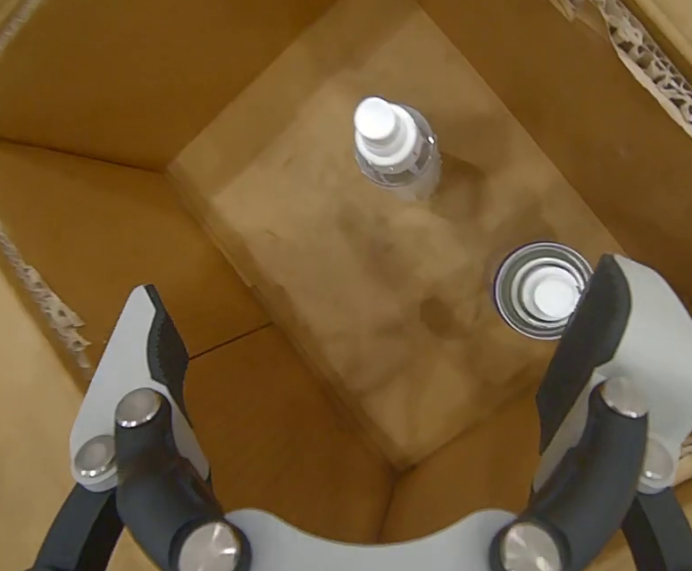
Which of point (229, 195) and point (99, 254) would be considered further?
point (229, 195)

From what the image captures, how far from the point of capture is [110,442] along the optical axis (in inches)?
3.49

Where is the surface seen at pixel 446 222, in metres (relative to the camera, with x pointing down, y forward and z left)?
(-0.038, 0.282, -0.067)

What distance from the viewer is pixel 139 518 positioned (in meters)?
0.072

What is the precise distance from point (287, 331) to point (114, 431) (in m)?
0.240

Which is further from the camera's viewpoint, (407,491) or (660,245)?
(407,491)

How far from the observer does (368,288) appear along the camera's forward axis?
0.995ft

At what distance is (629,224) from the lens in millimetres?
212

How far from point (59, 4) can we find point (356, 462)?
290 millimetres

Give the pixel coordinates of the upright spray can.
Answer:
(542, 299)

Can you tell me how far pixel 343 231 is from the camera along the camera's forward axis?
304 mm

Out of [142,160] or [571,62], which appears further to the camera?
[142,160]

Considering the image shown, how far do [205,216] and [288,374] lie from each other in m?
0.133

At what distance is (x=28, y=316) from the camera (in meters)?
0.185

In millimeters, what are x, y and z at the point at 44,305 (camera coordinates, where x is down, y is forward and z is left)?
(9, 193, 125)

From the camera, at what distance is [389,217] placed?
0.293 m

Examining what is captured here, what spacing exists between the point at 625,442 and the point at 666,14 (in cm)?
12.0

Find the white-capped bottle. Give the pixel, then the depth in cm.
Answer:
[394, 151], 16.9 cm

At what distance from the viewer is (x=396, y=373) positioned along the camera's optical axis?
0.304 meters
